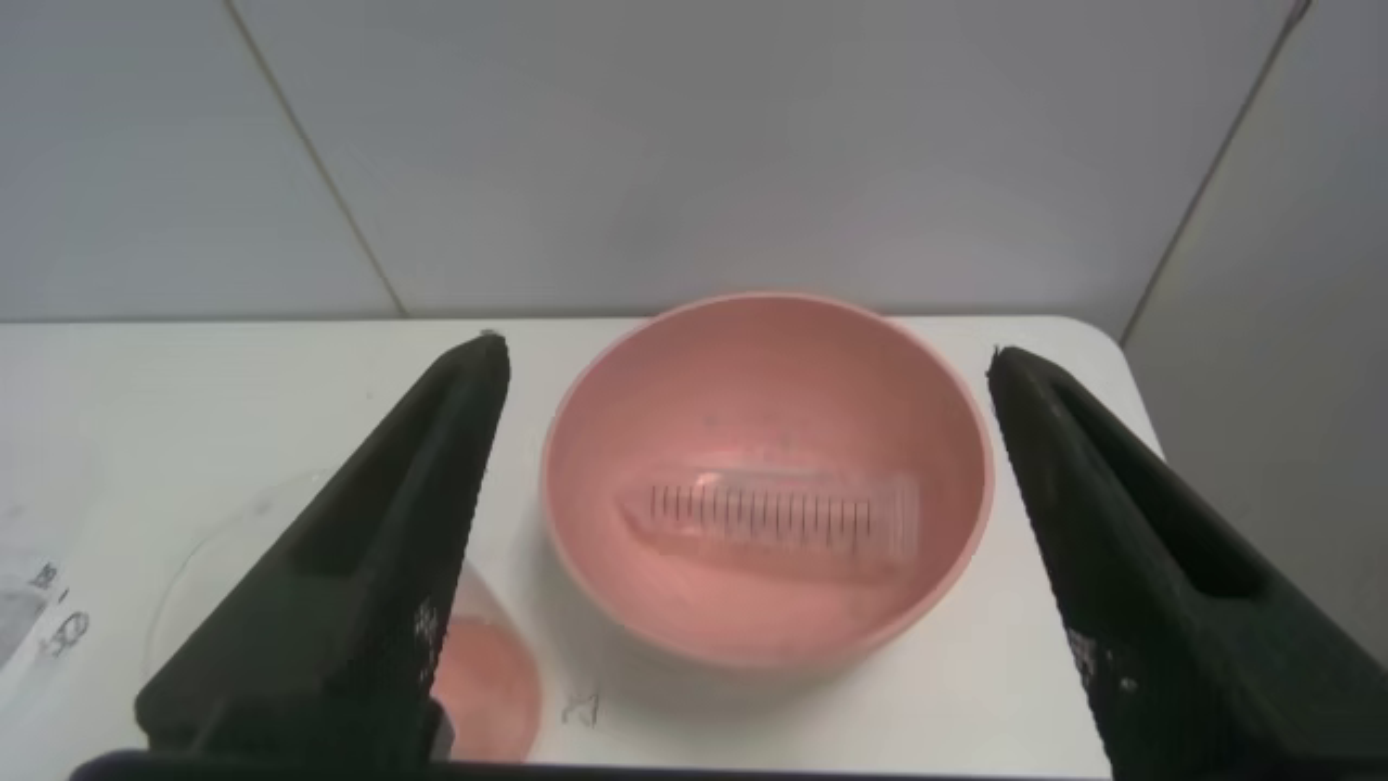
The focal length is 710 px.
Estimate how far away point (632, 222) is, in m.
0.348
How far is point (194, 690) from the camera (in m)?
0.065
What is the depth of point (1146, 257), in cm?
33.6
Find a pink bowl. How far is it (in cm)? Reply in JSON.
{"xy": [764, 348], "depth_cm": 29.8}
